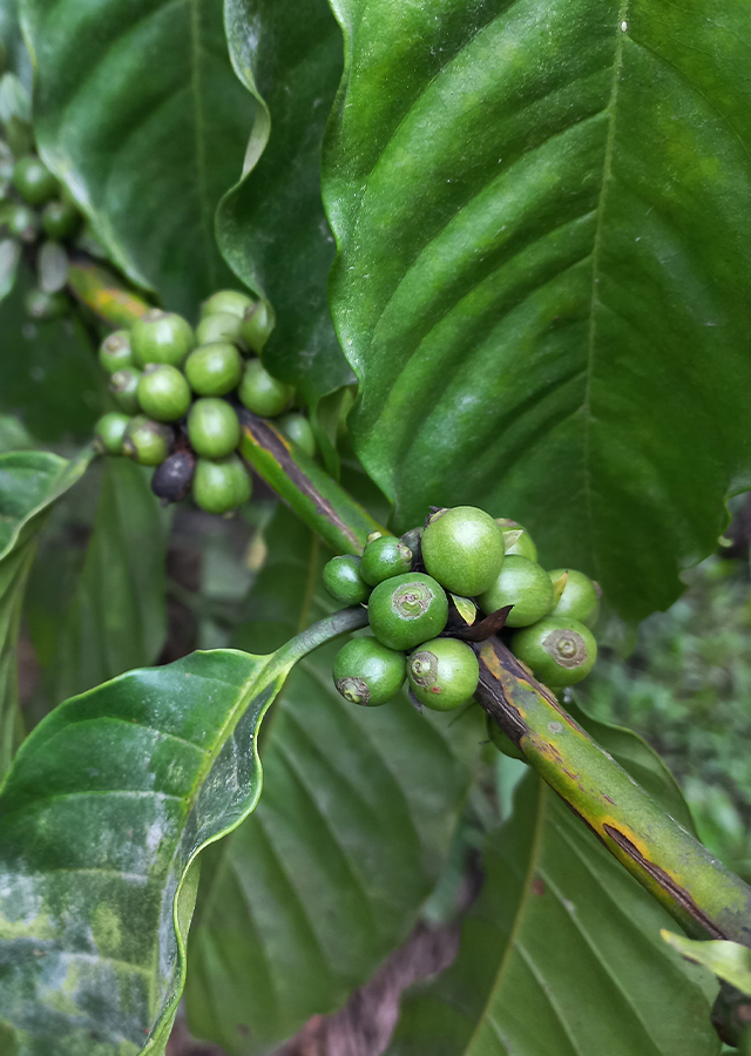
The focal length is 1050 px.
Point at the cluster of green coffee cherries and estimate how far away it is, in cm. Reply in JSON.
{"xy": [455, 602], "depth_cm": 17.0}
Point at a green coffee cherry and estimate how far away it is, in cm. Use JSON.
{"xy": [464, 549], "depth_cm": 16.5}
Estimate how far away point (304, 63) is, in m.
0.19
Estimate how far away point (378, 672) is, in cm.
16.5
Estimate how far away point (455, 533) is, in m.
0.17
